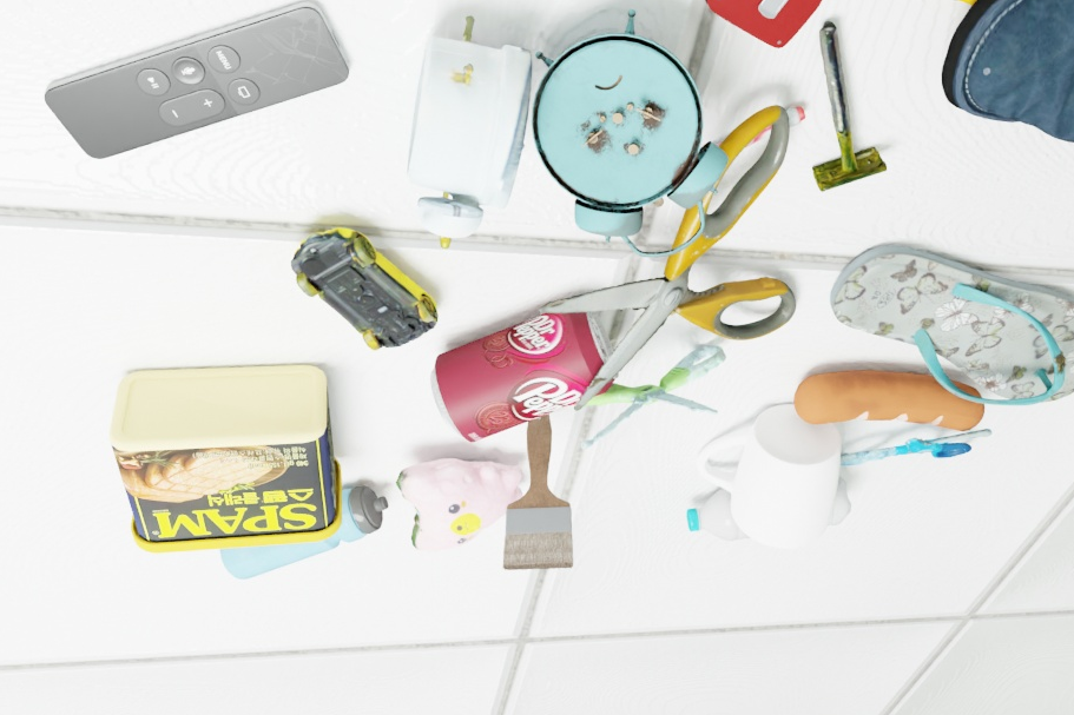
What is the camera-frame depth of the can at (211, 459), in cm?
71.8
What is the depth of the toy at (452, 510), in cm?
82.1
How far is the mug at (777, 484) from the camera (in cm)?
85.2
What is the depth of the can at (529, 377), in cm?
71.6
